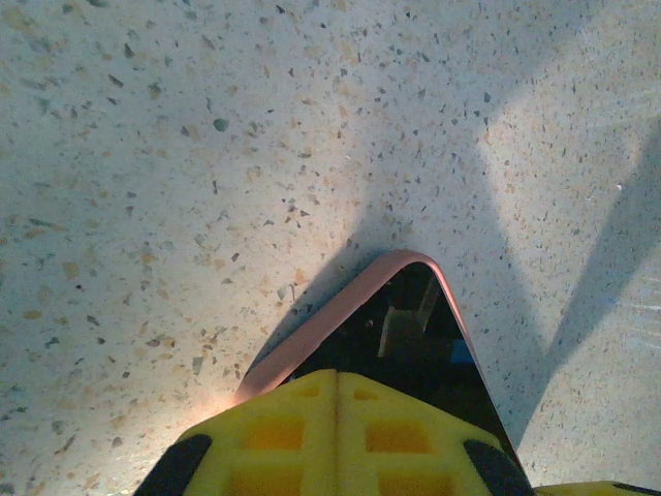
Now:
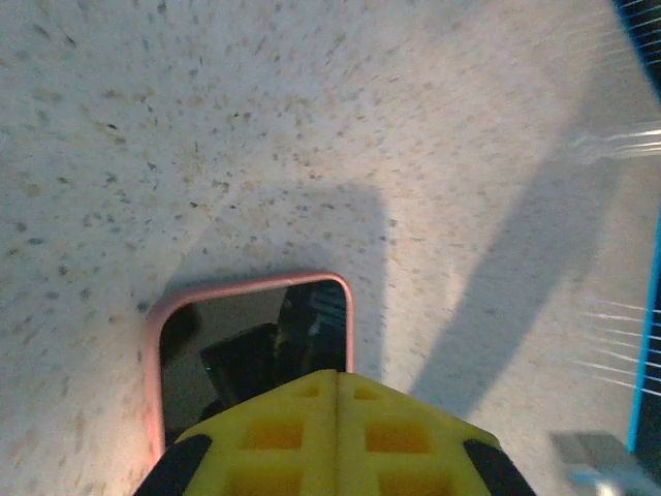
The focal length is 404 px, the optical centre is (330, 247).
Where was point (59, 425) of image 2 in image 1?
[123, 251]
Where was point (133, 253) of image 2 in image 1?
[211, 52]
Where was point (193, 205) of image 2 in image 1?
[279, 10]
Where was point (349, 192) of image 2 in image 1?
[445, 47]
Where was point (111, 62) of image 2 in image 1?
out of view
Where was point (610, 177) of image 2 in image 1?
out of view
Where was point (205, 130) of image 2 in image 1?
out of view
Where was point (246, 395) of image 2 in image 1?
moved
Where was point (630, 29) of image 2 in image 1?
out of view
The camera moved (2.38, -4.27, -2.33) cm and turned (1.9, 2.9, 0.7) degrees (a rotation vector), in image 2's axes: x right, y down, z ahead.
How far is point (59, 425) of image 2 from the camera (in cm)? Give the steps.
Match in image 1: (123, 251)
Lens distortion: small
Corrected for the turn = (123, 251) rotated by (-1.9, -2.9, -0.7) degrees = (96, 267)
Disparity in y = 267 − 425 = -158 px
Pixels from centre = 267 − 247 = 20 px
Depth = (focal length × move down − pixels from centre × move ahead) / disparity = (404 × (-4.27) − 20 × (-2.33)) / (-158) = (-1725.08 − (-46.6)) / (-158) = -1678.48 / (-158) = 10.6 cm
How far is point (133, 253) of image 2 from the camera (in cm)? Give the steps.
Match in image 1: (211, 52)
Lens distortion: small
Corrected for the turn = (211, 52) rotated by (-1.9, -2.9, -0.7) degrees = (188, 67)
Disparity in y = 67 − 253 = -186 px
Pixels from centre = 67 − 247 = -180 px
Depth = (focal length × move down − pixels from centre × move ahead) / disparity = (404 × (-4.27) − (-180) × (-2.33)) / (-186) = (-1725.08 − 419.4) / (-186) = -2144.48 / (-186) = 11.5 cm
